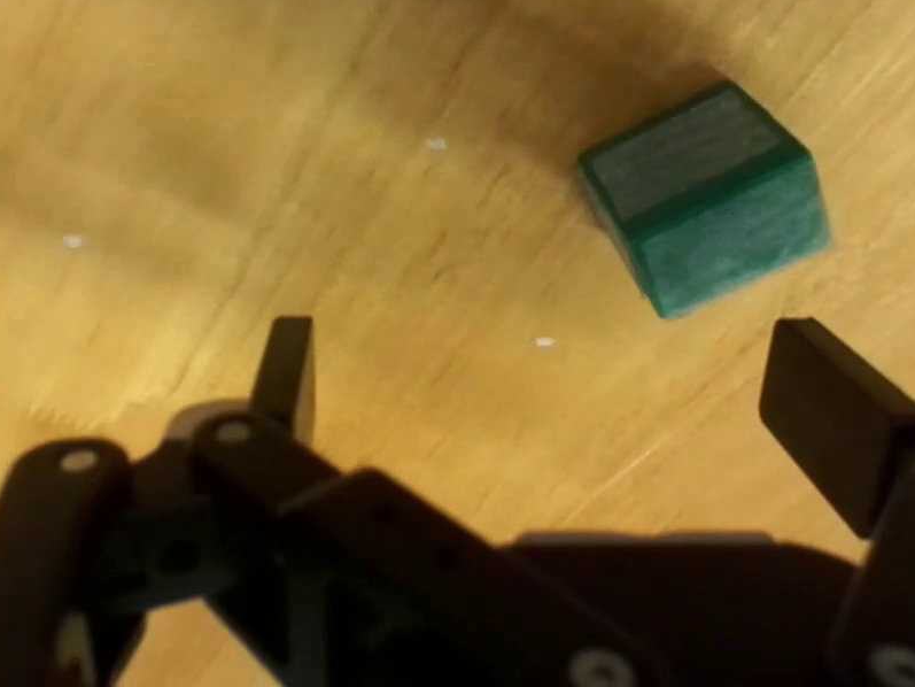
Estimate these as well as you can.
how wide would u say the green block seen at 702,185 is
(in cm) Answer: approx. 4.1 centimeters
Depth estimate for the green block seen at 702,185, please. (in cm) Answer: approx. 17.6 centimeters
